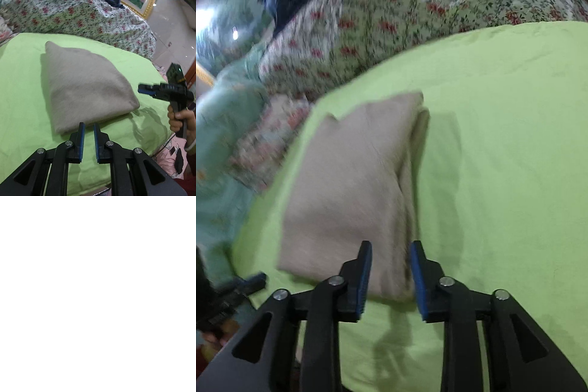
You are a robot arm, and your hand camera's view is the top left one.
Work out how much farther the beige knitted garment at pixel (x=84, y=90) lies from the camera than pixel (x=59, y=123) does. Measure in inches.

2.0 in

Would you say the flowered quilt at pixel (x=90, y=22) or pixel (x=71, y=154) is farther from the camera?

the flowered quilt at pixel (x=90, y=22)

How far does the camera sit from pixel (x=17, y=56)? Measure in inches.

9.5 in

